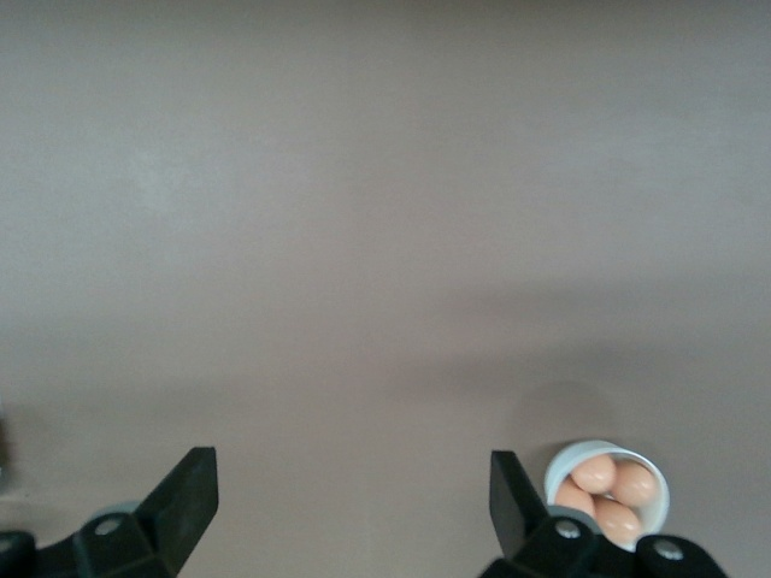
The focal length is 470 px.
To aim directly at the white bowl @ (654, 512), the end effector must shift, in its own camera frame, down.
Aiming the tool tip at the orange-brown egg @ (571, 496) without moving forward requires 0.196 meters to the right and 0.178 meters down.
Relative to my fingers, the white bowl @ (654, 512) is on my right.
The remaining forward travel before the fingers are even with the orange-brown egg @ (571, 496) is 0.276 meters.
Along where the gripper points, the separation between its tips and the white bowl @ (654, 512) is 0.277 meters.
